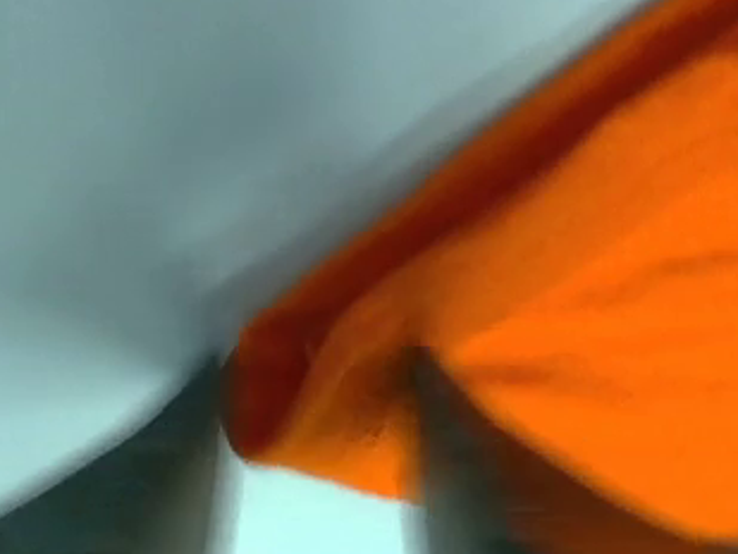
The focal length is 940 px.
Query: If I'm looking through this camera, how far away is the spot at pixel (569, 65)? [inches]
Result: 5.3 inches
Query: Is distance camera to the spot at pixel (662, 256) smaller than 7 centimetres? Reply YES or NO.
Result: NO
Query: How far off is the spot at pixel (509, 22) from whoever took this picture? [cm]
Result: 12.7 centimetres
